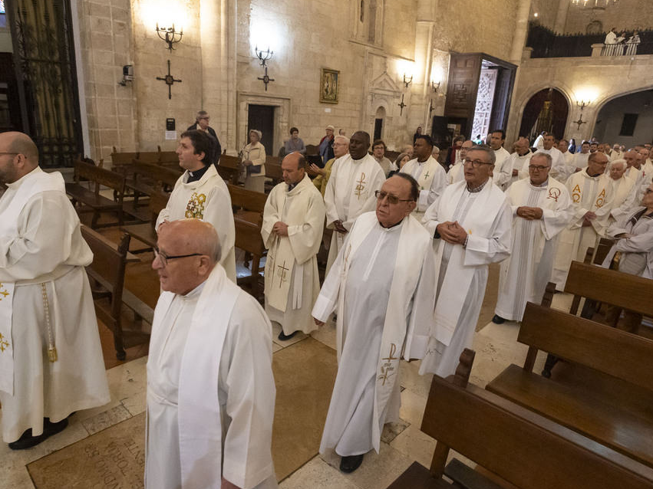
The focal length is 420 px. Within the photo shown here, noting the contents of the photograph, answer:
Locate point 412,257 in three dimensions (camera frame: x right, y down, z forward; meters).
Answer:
(0.51, 0.08, 2.50)

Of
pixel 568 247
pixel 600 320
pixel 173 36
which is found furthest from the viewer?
pixel 173 36

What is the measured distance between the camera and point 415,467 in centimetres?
212

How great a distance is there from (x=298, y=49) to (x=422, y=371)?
1139 cm

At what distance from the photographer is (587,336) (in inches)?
104

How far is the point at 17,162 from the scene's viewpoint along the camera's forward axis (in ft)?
7.69

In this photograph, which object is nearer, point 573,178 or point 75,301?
point 75,301

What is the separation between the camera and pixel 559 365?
331 centimetres

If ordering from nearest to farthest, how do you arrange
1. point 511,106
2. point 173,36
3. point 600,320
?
point 600,320, point 173,36, point 511,106

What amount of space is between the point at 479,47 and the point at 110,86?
18046mm

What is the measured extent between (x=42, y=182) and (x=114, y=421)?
5.57 ft

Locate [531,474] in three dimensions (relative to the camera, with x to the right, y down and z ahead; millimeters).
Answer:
(822, 925, 1697)

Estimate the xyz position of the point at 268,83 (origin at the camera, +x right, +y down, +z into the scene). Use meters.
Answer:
(-1.65, -4.60, 12.02)

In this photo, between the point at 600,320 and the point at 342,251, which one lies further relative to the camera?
the point at 600,320

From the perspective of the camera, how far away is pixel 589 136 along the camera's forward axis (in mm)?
21272

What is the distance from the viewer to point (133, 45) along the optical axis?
929 centimetres

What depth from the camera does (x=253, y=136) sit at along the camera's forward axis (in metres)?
8.70

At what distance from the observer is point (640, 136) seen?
23.4 metres

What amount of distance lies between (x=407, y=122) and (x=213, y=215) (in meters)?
16.2

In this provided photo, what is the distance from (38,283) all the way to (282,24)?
1147 centimetres

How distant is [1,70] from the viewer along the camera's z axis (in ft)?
45.0

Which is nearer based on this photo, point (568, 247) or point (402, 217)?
point (402, 217)

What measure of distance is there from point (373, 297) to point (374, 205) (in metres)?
2.62
